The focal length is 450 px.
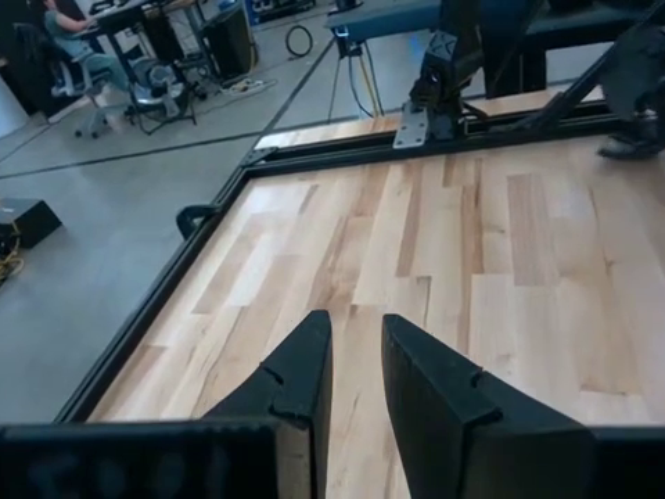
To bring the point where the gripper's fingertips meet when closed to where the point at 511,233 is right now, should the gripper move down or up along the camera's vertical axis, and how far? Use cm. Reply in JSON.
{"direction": "up", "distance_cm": 3.9}

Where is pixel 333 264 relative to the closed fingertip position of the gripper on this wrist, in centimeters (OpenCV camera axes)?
(-0.6, -0.1, 47.4)

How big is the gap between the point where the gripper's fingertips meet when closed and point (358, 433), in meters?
0.318

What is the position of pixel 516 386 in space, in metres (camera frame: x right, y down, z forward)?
(0.158, 0.118, 0.389)

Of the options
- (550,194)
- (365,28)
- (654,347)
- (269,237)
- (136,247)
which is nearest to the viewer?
(654,347)

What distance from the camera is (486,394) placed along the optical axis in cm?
6.8

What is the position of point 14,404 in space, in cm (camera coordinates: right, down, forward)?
(-133.9, 65.1, 182.4)

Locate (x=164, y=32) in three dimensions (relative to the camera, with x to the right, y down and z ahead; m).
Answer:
(-1.619, -2.084, 4.255)

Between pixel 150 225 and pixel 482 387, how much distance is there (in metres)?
2.929

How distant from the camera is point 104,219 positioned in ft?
9.857

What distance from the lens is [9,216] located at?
2.916 metres

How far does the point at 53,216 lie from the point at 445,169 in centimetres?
319.6

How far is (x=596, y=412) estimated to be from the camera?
35.3 centimetres

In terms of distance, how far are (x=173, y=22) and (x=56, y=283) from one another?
3.122 metres

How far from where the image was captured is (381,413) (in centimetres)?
40.2

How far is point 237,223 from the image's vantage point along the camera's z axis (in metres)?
0.731

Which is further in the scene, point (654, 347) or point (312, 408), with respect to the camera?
point (654, 347)

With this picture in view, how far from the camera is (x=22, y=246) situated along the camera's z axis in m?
2.923

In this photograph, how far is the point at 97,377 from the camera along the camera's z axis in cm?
51.6

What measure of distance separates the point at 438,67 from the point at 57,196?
12.305 ft

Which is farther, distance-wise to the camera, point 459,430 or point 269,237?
point 269,237

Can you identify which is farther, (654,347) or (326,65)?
(326,65)

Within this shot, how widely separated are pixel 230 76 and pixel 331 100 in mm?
1643

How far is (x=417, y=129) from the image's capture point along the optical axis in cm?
75.8

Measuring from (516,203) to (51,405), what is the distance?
6.346 feet

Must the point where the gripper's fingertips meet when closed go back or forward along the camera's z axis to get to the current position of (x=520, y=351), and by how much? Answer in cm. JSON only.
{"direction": "forward", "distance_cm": 30.4}

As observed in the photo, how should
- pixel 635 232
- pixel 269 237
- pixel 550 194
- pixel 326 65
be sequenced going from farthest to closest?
1. pixel 326 65
2. pixel 269 237
3. pixel 550 194
4. pixel 635 232
